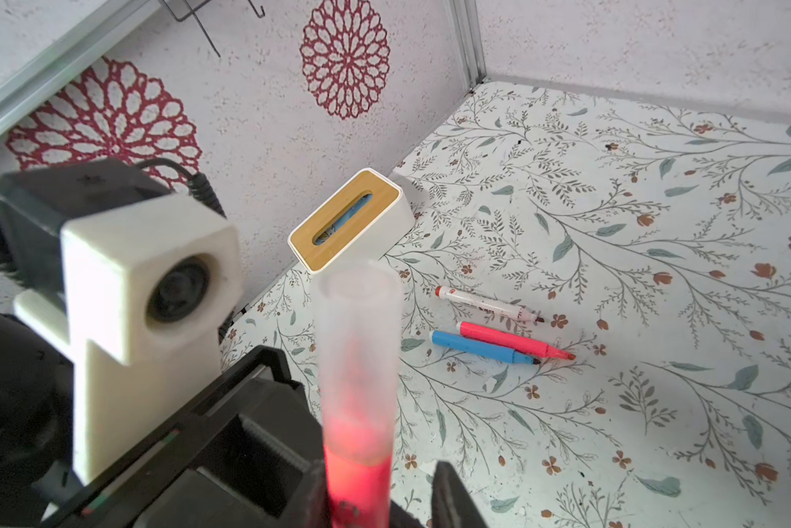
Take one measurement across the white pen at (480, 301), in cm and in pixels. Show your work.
Physical span ≈ 12.8 cm
Opposite edges: (436, 289), (544, 320)
Apparent span = √((544 - 436)² + (320 - 289)²) = 112 px
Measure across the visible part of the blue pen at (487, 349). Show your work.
Physical span ≈ 11.7 cm
Opposite edges: (431, 335), (539, 363)
Apparent span = √((539 - 431)² + (363 - 335)²) = 112 px
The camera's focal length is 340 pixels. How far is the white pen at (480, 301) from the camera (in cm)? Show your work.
Distance = focal length × physical span / apparent span = 340 × 12.8 / 112 = 38.9 cm
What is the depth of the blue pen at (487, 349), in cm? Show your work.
Distance = focal length × physical span / apparent span = 340 × 11.7 / 112 = 35.5 cm
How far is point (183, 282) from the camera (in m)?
0.09
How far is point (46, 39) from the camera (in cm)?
38.4
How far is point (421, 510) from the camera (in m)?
0.33
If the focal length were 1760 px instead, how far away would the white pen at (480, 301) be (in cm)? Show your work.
Distance = focal length × physical span / apparent span = 1760 × 12.8 / 112 = 201.1 cm
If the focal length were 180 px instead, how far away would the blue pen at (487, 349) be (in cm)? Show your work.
Distance = focal length × physical span / apparent span = 180 × 11.7 / 112 = 18.8 cm
